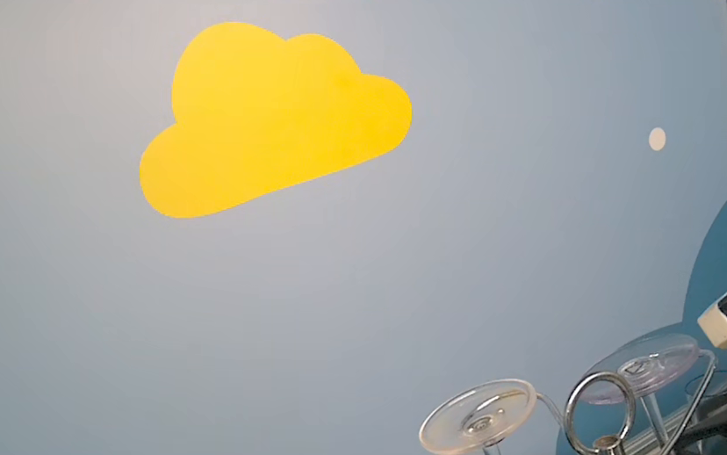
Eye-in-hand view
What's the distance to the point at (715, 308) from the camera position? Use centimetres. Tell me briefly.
The point at (715, 308) has a depth from the camera of 37.4 cm.
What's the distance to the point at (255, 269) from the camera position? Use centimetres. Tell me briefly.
The point at (255, 269) sits 57.8 cm from the camera.
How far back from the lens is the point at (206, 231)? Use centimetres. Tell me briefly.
The point at (206, 231) has a depth from the camera of 56.8 cm.
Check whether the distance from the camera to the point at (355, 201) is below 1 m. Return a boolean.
true
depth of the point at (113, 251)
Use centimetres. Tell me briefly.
The z-distance from the camera to the point at (113, 251) is 54.8 cm.
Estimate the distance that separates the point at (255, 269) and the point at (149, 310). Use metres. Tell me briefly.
The point at (255, 269) and the point at (149, 310) are 0.093 m apart.
